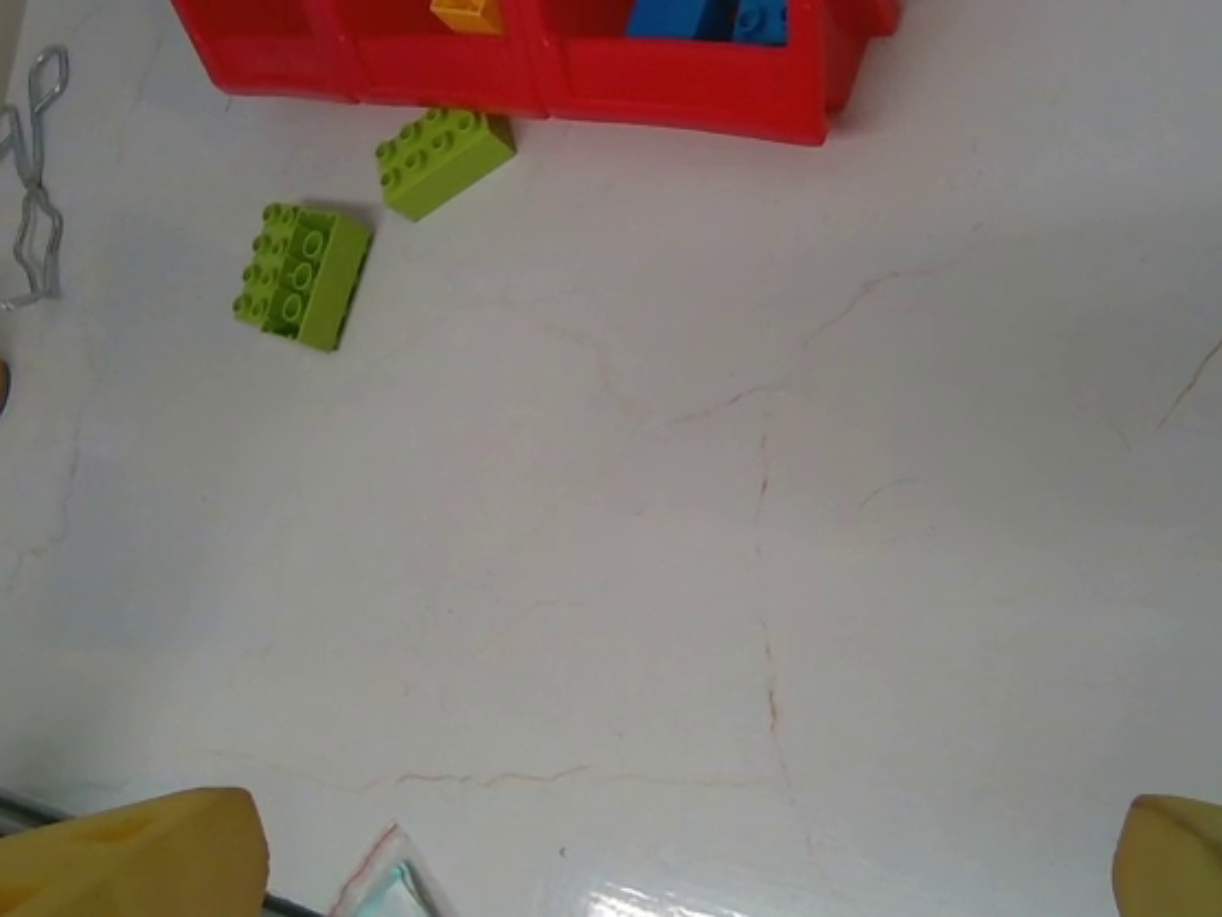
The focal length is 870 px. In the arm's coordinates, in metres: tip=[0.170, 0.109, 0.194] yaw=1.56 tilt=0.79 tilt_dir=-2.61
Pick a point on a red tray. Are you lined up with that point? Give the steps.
Red tray: at (562, 60)
Spot straight below the gripper: (976, 741)
Gap right in the image ≈ -0.121 m
Gap up in the image ≈ 0.237 m
Image right, in the arm's axes = (cos(yaw), sin(yaw)) = (cos(1.56), sin(1.56)) = (0.011, 1.000)
Image up, in the arm's axes = (-sin(yaw), cos(yaw)) = (-1.000, 0.011)
Move = gap right × image right + gap up × image up = -0.121 × (0.011, 1.000) + 0.237 × (-1.000, 0.011) = (-0.238, -0.118) m
Target = tip + move = (0.170, 0.109) + (-0.238, -0.118) = (-0.068, -0.009) m
Distance to move = √((-0.238)² + (-0.118)²) = 0.266 m
Lined up (within 0.02 m)? 0.266 ≥ 0.02, so no
